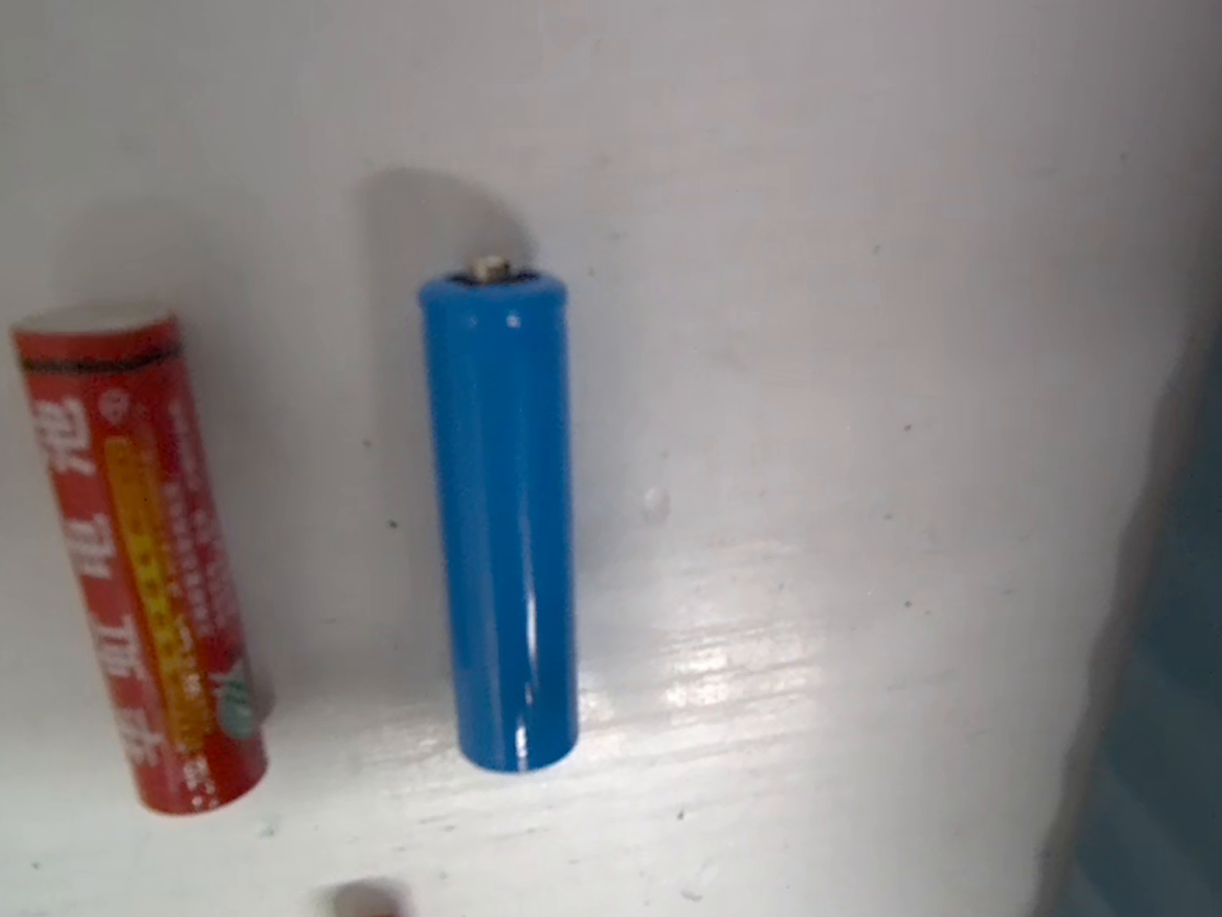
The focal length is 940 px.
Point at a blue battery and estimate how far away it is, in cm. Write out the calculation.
Pixel: (490, 310)
Edge pixels: (491, 259), (507, 771)
Apparent span = √((507 - 491)² + (771 - 259)²) = 512 px
Actual span ≈ 4.9 cm
Depth = focal length × actual span / apparent span = 940 × 4.9 / 512 = 9.0 cm
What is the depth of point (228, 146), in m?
0.085
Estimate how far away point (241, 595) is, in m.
0.103
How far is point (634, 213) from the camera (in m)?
0.092
